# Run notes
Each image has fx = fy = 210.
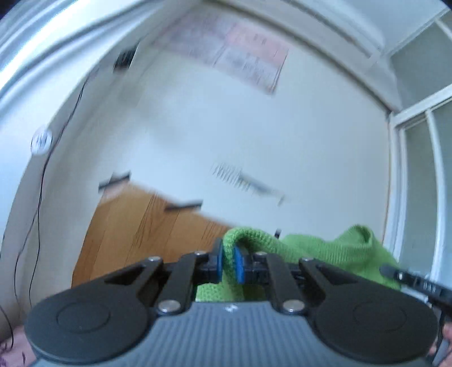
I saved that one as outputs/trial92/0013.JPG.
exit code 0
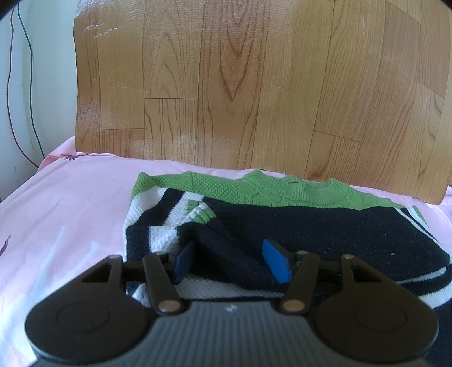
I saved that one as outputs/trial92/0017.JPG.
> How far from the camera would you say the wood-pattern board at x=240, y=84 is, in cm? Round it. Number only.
27
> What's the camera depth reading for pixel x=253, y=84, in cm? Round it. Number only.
27
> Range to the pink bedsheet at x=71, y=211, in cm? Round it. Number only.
18
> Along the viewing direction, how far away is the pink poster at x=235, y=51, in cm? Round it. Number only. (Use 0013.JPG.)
85
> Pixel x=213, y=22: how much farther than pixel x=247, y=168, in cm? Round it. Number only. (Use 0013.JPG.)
18
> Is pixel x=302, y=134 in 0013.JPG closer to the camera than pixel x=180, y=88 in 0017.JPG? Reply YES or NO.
NO
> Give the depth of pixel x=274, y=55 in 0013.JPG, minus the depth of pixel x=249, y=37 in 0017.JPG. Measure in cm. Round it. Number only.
68
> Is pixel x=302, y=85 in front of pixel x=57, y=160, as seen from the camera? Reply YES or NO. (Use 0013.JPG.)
NO
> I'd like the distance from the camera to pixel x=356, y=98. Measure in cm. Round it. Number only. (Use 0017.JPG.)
25
